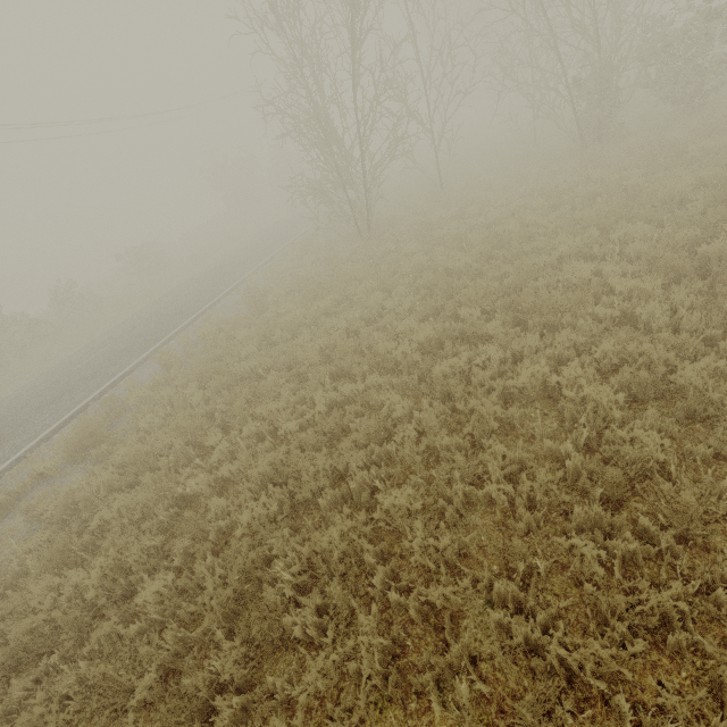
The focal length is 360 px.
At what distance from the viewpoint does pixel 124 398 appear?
10.2m

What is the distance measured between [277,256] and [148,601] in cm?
1680

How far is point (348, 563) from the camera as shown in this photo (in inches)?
152

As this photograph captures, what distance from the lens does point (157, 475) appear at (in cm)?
631

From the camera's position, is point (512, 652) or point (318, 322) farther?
point (318, 322)

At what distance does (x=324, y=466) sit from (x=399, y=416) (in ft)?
4.63

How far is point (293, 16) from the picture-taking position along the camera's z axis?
12375 mm

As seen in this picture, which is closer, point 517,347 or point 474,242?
point 517,347

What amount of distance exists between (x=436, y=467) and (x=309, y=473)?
5.89 feet

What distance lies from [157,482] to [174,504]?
484mm

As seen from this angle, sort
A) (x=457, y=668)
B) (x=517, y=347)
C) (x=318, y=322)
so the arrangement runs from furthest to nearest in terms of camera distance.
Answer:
(x=318, y=322) > (x=517, y=347) > (x=457, y=668)

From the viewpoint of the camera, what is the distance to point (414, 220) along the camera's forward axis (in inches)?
545

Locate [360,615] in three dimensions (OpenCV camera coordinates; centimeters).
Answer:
(-3, 229, 331)

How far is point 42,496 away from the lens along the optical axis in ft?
25.3

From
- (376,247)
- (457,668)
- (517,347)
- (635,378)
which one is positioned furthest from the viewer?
(376,247)

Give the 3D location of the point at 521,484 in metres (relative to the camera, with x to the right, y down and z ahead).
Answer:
(1.73, 1.32, 3.97)

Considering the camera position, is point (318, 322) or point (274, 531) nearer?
point (274, 531)

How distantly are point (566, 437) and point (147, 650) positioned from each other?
5.59 meters

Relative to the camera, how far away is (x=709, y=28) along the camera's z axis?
11.4 m

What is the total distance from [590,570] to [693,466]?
5.88 ft

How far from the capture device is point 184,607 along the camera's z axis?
464cm

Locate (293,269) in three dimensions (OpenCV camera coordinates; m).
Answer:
(-2.94, -3.94, 15.28)

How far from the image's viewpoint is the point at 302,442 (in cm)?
607
